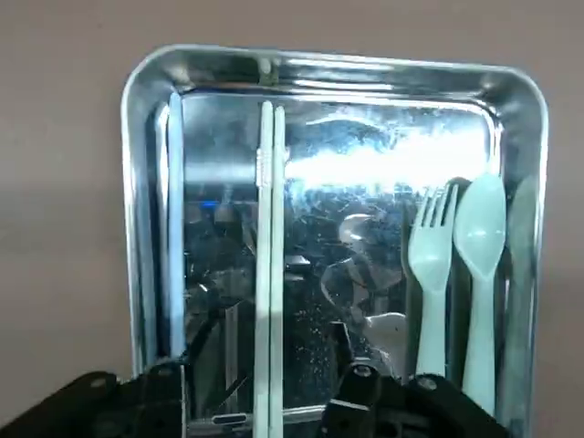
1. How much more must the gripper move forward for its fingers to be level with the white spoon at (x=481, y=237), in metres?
0.036 metres.
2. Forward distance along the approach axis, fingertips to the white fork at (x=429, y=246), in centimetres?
3.1 centimetres.
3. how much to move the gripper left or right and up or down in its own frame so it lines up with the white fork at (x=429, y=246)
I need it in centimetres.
Right 7.7 centimetres and up 3.6 centimetres.
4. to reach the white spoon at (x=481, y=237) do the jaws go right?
Yes.
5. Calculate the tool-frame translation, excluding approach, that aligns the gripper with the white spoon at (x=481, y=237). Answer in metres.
Right 0.106 metres and up 0.039 metres.
